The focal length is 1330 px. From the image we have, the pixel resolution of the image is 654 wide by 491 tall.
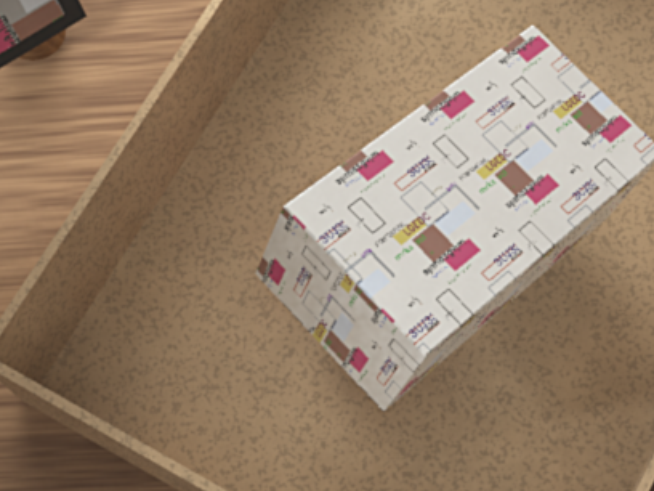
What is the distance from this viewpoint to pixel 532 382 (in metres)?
0.668

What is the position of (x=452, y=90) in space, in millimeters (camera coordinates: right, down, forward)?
(57, -70, 608)

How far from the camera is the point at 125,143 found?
65.8 cm

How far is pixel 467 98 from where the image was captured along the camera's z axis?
23.91 inches

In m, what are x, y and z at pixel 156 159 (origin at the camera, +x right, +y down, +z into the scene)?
(-0.089, -0.045, 0.698)

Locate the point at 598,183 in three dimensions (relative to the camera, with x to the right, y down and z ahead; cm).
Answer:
(12.3, -2.8, 60.2)

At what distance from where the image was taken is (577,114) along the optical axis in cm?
61.8

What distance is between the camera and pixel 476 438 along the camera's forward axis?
2.165 feet

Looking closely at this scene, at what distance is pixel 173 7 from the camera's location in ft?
2.536

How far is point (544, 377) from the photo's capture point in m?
0.668

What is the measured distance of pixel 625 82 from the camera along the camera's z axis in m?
0.725

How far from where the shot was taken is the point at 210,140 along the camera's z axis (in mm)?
735
